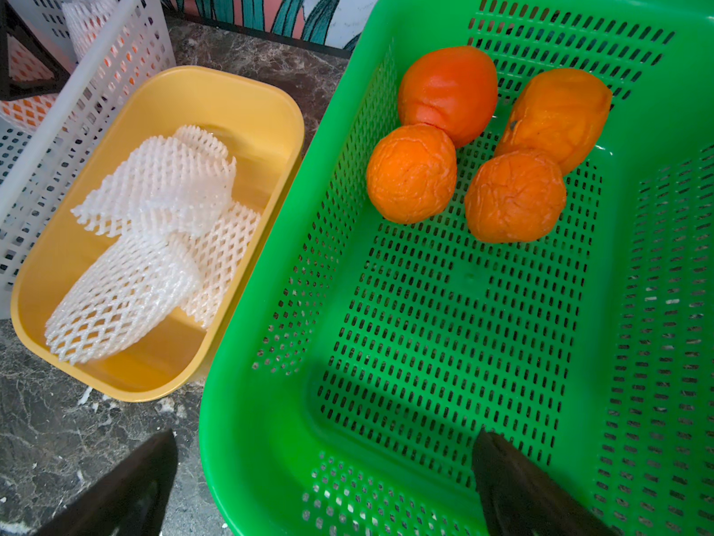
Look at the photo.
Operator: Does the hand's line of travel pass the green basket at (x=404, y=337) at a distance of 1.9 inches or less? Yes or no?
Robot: No
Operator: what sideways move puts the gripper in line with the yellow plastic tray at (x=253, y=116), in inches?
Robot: Left by 2.5 inches
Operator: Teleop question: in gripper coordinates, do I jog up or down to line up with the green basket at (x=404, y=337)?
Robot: Down
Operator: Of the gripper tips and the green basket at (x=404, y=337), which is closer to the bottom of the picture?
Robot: The gripper tips
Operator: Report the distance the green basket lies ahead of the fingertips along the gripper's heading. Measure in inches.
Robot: About 5.2 inches
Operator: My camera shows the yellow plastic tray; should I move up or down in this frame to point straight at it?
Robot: Up
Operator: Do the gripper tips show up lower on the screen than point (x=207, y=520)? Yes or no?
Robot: No
